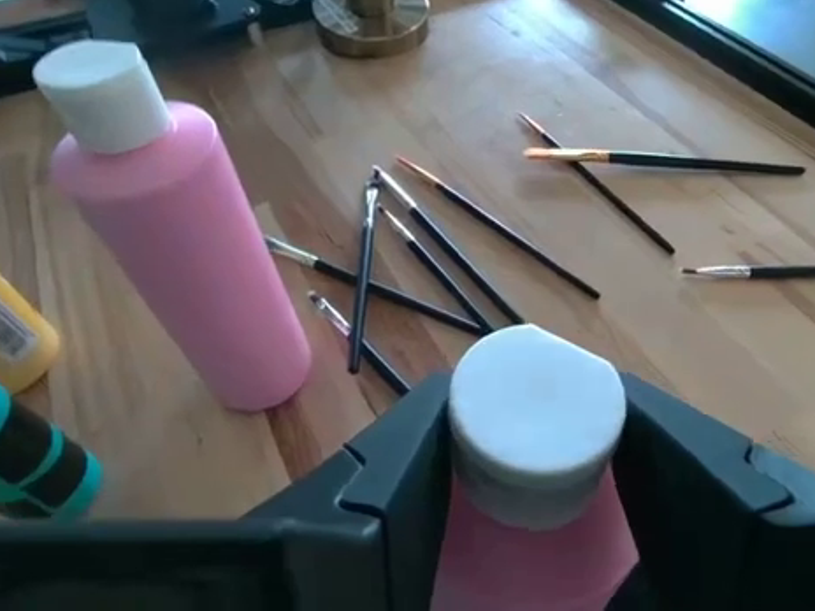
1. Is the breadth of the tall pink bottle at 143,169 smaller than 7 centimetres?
Yes.
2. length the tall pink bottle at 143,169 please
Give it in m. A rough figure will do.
Around 0.16 metres.
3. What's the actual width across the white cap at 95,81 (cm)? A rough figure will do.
Around 3 centimetres.
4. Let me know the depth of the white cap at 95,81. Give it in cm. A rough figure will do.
Around 15 centimetres.
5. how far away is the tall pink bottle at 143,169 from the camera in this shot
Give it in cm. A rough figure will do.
Around 17 centimetres.
